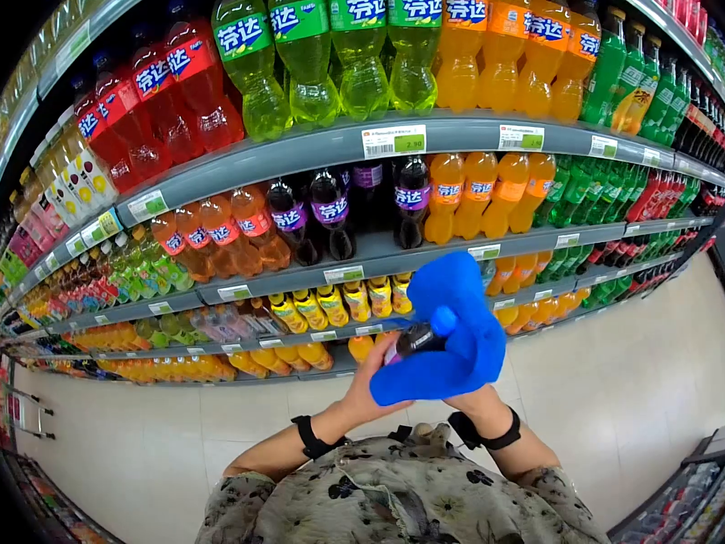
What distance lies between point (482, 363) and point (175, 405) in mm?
1692

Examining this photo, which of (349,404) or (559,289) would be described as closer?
(349,404)

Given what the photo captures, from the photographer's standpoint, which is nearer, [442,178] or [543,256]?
[442,178]

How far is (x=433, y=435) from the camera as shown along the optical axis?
42.8 cm

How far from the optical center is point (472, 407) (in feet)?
0.892

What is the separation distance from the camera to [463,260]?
1.003 feet

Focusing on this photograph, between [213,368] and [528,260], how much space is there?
124.4 cm

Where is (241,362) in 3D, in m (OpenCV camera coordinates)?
(-0.506, 0.370, 1.033)

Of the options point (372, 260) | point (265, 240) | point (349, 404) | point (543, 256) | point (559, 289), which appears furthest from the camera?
point (559, 289)

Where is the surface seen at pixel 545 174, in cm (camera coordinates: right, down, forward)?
(33.8, -18.8, 41.8)

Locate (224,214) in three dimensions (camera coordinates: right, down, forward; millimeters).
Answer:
(-241, -99, 436)

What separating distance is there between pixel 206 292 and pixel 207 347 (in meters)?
0.436

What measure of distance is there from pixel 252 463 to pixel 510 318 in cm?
103.2

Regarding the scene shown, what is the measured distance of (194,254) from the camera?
1.748ft

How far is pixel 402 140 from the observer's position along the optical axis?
0.322 metres

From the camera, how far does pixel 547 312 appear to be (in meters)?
1.000

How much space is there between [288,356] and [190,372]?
526 mm

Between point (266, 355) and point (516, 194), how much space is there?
984 millimetres

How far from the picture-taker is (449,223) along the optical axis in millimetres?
520

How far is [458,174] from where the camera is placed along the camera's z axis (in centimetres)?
41.7

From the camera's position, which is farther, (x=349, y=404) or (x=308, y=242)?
(x=308, y=242)

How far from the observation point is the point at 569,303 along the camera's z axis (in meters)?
0.963

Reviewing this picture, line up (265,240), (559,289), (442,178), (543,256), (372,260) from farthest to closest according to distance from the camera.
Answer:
(559,289), (543,256), (372,260), (265,240), (442,178)
